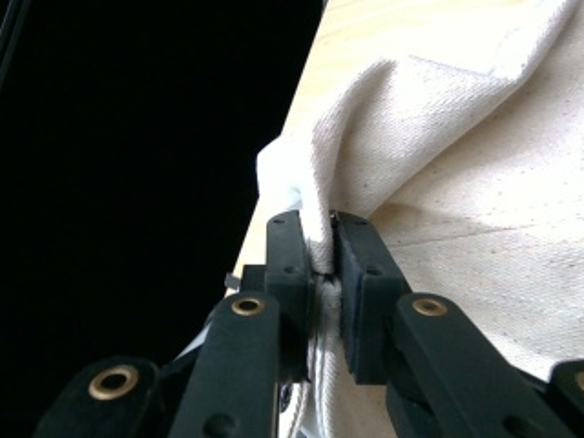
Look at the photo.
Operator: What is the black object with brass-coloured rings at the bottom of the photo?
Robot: It is a robotic or hand-held gripper.
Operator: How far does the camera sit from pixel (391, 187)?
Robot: 14.5 centimetres
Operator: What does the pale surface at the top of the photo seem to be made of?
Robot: Light-coloured wood
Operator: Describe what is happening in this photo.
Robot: A black gripper is pinching a fold of off-white woven fabric between its two jaws. The fabric lies near the edge of a light wooden surface, and the area to the left is almost completely black.
